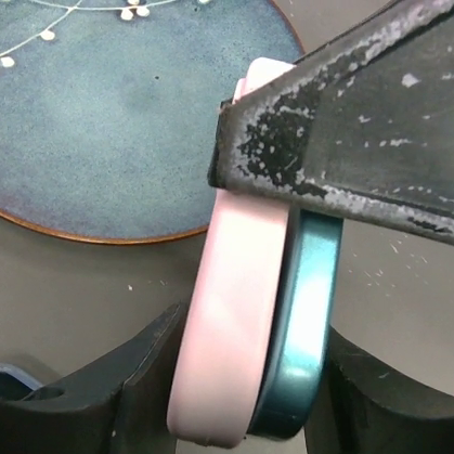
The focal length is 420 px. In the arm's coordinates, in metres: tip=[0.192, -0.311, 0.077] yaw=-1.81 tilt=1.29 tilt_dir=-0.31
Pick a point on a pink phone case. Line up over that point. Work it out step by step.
Pink phone case: at (232, 294)
Spot straight below the gripper: (240, 315)
Offset right in the picture ≈ -0.019 m
Offset up in the picture ≈ -0.020 m (as if seen from straight overhead; perspective puts the point's pixel above the landing spot)
Picture right, in the arm's axes = (cos(yaw), sin(yaw)) = (cos(-1.81), sin(-1.81)) = (-0.237, -0.972)
Picture up, in the arm's axes = (-sin(yaw), cos(yaw)) = (0.972, -0.237)
Move = offset right × picture right + offset up × picture up = -0.019 × (-0.237, -0.972) + (-0.020) × (0.972, -0.237) = (-0.015, 0.023) m
Goal = tip + move = (0.192, -0.311) + (-0.015, 0.023) = (0.177, -0.288) m
Length of the move = √((-0.015)² + 0.023²) = 0.027 m
Lined up before the move (within 0.02 m)? 0.027 ≥ 0.02, so no
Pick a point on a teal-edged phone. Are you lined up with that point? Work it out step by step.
Teal-edged phone: at (302, 314)
Spot straight below the gripper: (240, 315)
Offset right in the picture ≈ -0.008 m (as if seen from straight overhead; perspective puts the point's pixel right of the landing spot)
Offset up in the picture ≈ -0.023 m
Picture right, in the arm's axes = (cos(yaw), sin(yaw)) = (cos(-1.81), sin(-1.81)) = (-0.237, -0.972)
Picture up, in the arm's axes = (-sin(yaw), cos(yaw)) = (0.972, -0.237)
Move = offset right × picture right + offset up × picture up = -0.008 × (-0.237, -0.972) + (-0.023) × (0.972, -0.237) = (-0.020, 0.013) m
Goal = tip + move = (0.192, -0.311) + (-0.020, 0.013) = (0.172, -0.298) m
Length of the move = √((-0.020)² + 0.013²) = 0.024 m
Lined up (within 0.02 m)? 0.024 ≥ 0.02, so no
